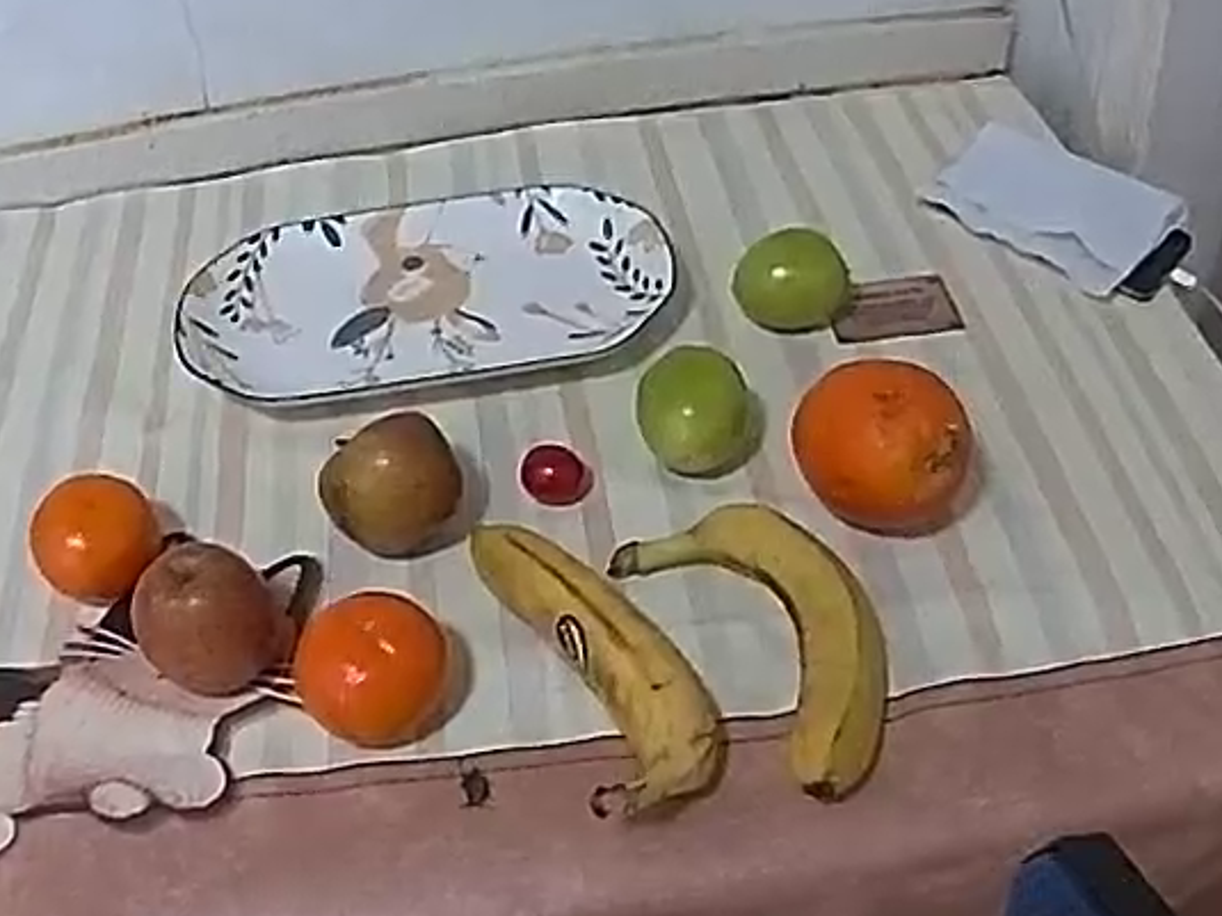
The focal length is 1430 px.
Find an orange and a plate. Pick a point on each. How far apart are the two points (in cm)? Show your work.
Orange: pixel (880, 442), depth: about 60.5 cm
Plate: pixel (487, 286), depth: about 78.8 cm
Offset in the image plane: about 18.8 cm
Depth offset = 78.8 - 60.5 = 18.3 cm
Straight-line distance = sqrt(offset in the image plane^2 + depth offset^2) = sqrt(18.8^2 + 18.3^2) = 26.2 cm
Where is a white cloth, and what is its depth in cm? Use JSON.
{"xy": [1019, 183], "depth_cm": 79.0}
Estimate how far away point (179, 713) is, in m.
0.613
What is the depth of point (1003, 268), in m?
0.757
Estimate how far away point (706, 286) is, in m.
0.777
